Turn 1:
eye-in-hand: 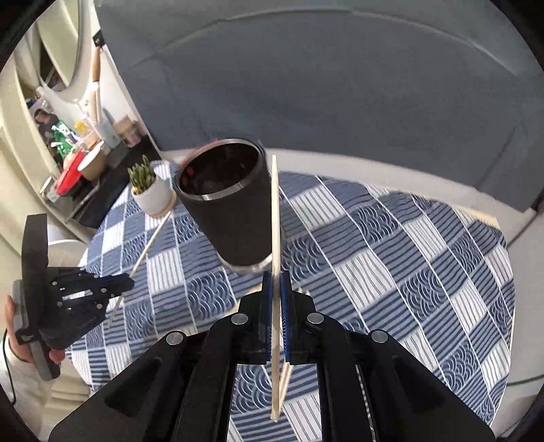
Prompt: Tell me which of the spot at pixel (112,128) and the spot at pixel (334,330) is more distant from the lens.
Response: the spot at pixel (112,128)

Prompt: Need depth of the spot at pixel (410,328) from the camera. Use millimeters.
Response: 224 mm

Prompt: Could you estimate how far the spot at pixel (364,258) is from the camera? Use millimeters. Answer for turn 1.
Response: 298 mm

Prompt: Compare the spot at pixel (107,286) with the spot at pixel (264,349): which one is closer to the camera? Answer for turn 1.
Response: the spot at pixel (264,349)

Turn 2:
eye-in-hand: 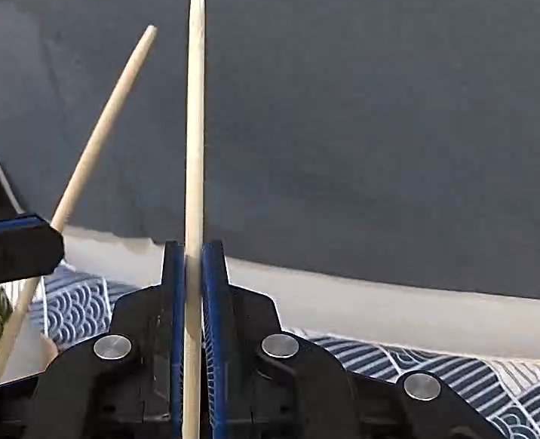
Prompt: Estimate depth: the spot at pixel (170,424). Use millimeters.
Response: 70 mm

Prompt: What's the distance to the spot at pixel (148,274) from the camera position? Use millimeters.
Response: 564 mm

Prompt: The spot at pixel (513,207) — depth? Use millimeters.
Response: 340 mm

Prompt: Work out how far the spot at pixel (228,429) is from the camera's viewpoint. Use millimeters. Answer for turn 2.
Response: 73 mm

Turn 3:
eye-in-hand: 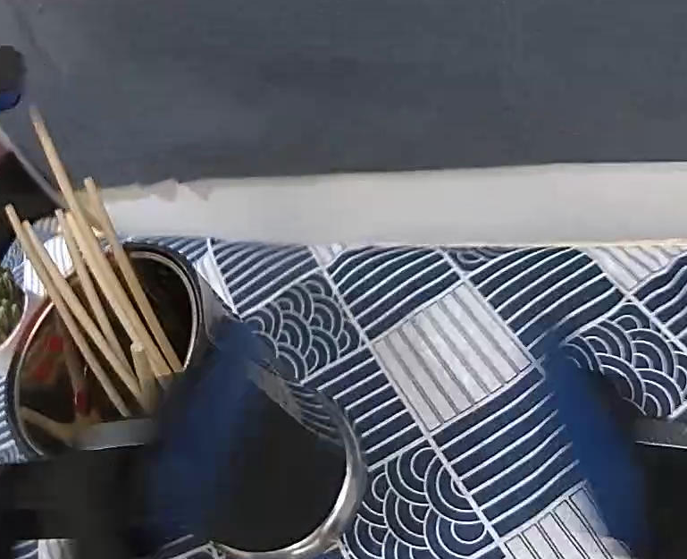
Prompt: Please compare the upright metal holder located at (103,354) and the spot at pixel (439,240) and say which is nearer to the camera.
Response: the upright metal holder located at (103,354)

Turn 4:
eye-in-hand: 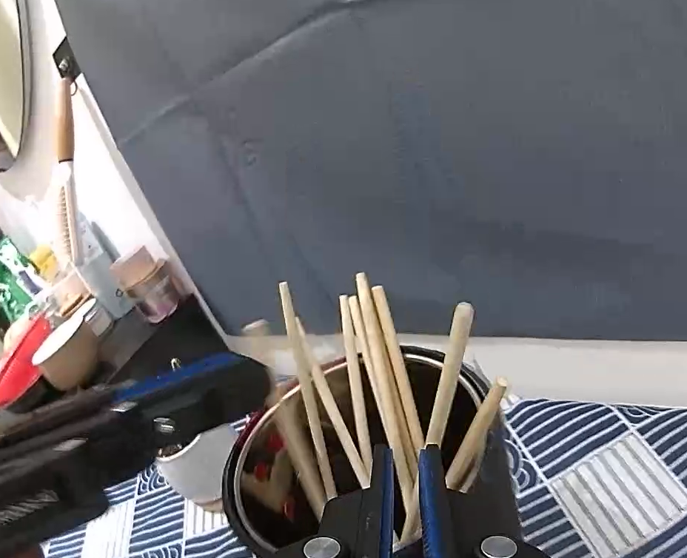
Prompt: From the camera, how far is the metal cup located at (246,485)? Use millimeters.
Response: 163 mm

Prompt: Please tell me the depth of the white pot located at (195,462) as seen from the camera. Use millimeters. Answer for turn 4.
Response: 336 mm

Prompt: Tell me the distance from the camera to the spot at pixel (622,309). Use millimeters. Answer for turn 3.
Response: 301 mm

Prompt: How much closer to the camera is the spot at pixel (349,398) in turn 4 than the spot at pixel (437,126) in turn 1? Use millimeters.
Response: 68 mm

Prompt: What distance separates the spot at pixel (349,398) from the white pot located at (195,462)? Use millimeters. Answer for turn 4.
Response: 209 mm

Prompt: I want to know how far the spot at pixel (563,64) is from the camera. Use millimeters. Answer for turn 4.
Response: 245 mm

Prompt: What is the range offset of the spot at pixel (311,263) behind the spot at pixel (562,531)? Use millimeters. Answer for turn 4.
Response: 245 mm

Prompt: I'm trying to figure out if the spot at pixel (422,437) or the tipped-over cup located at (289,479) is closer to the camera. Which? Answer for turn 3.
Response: the tipped-over cup located at (289,479)

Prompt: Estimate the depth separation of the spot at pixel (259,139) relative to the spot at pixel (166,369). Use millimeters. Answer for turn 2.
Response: 301 mm

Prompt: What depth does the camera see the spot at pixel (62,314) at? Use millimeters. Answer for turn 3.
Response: 220 mm

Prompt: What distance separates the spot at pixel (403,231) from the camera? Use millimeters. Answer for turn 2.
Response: 395 mm

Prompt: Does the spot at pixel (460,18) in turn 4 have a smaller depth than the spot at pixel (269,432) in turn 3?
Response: no

